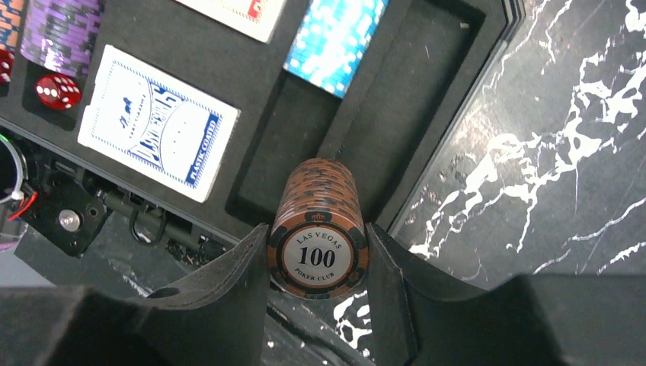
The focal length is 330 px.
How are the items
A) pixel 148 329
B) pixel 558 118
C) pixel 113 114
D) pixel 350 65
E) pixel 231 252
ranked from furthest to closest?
pixel 558 118, pixel 113 114, pixel 350 65, pixel 231 252, pixel 148 329

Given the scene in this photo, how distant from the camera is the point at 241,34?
19.0 cm

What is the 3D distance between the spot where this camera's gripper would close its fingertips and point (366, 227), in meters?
0.024

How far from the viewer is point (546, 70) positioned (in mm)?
223

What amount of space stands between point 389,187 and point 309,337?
0.554 feet

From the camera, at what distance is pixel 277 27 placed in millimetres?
186

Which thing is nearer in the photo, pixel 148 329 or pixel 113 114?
pixel 148 329

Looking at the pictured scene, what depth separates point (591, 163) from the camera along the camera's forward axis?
233 millimetres

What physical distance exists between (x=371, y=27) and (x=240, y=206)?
0.141 metres

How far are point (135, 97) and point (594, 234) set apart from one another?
0.333 m

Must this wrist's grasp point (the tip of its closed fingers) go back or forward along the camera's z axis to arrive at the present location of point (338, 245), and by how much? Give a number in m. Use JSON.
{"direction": "back", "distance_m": 0.024}

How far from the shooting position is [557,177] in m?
0.238

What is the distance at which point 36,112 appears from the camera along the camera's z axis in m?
0.224

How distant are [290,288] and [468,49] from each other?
159 mm

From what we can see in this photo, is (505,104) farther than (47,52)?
Yes

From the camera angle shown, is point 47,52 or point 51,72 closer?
point 47,52

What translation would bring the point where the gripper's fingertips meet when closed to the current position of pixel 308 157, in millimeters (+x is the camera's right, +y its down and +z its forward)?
(-8, -39, 75)

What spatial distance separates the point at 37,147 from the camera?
10.95 inches

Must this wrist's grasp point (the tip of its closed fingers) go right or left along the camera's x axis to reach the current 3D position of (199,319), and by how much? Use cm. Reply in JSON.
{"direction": "left", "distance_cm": 2.0}

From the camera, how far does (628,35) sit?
0.696 feet

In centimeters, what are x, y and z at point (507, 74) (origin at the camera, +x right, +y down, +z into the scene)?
(12.7, -7.7, 22.6)

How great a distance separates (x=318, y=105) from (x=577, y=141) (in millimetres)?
185

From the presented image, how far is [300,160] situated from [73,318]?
195mm

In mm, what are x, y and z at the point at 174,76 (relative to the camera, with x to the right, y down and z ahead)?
(-91, -67, 200)

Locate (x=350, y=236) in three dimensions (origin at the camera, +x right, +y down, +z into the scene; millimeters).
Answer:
(10, 19, 124)

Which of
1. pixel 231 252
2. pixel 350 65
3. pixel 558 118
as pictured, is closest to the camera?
pixel 231 252

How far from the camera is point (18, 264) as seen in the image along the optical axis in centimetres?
31.7
